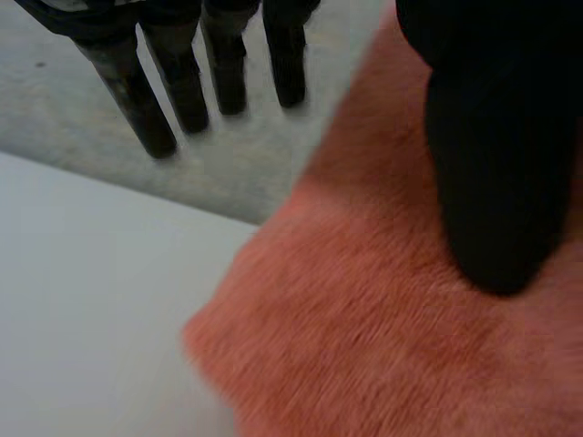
Q: Please report the distance between the lens and point <45, 289>.
Options: 24.7 centimetres | 36.7 centimetres
A: 36.7 centimetres
Q: Give me the range from the camera to point <36, 385>.
Options: 4.2 centimetres | 8.3 centimetres | 31.7 centimetres | 16.2 centimetres
A: 31.7 centimetres
Q: How far is point <239, 176> from where the picture was taken?
Options: 101.2 centimetres | 48.2 centimetres
A: 48.2 centimetres
Q: What distance is point <157, 76> from the camera at?
Options: 44.0 centimetres | 22.8 centimetres | 85.3 centimetres | 165.1 centimetres
A: 44.0 centimetres
Q: Tell me the distance from the viewpoint to point <220, 159>.
Options: 47.5 centimetres | 159.4 centimetres | 87.0 centimetres
A: 47.5 centimetres
Q: What is the distance between the camera and point <57, 215>?
Options: 113.9 centimetres | 42.0 centimetres | 187.7 centimetres | 69.1 centimetres
A: 42.0 centimetres
Q: How far apart are point <45, 289> and point <36, 385> in real space, point to point?
Options: 3.3 centimetres | 9.5 centimetres | 5.6 centimetres
A: 9.5 centimetres
